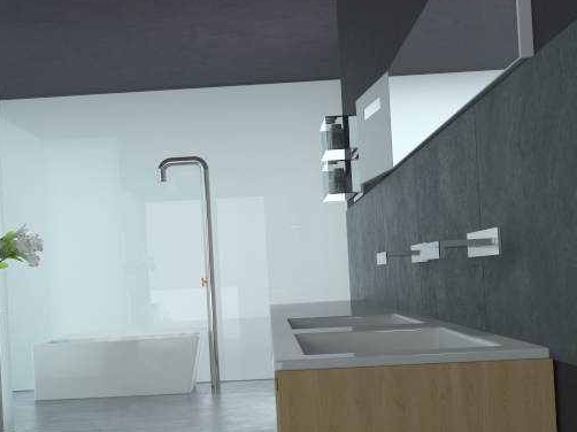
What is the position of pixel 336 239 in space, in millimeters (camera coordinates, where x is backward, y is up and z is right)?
(-13030, -304, 601)

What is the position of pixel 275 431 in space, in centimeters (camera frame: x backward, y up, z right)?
(-855, -182, -11)

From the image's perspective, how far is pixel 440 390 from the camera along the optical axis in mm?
2713

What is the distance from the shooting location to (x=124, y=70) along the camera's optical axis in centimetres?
1182

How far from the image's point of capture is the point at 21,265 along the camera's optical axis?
1292cm

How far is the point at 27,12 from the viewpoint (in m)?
9.07

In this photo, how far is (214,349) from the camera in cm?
1216

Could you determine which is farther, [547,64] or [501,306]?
[501,306]

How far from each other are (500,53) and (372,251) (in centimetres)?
404

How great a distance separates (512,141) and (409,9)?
6.94 ft

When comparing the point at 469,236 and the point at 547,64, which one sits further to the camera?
the point at 469,236

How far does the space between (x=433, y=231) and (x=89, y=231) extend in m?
9.08

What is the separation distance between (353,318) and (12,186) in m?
8.63

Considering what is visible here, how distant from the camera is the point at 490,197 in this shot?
3345mm

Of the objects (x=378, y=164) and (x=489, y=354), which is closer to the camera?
(x=489, y=354)

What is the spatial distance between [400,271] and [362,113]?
1193 mm

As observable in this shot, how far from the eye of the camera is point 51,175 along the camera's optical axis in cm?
1300

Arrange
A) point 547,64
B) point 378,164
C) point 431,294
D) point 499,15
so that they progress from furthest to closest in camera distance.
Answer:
point 378,164 → point 431,294 → point 499,15 → point 547,64

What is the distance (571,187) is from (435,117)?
176cm

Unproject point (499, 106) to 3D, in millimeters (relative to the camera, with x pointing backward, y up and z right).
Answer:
(-3166, 331, 637)

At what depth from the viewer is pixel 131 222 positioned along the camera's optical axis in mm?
12986

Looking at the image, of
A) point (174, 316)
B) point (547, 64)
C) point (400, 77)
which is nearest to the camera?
point (547, 64)

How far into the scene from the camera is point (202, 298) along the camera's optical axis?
13.0 m
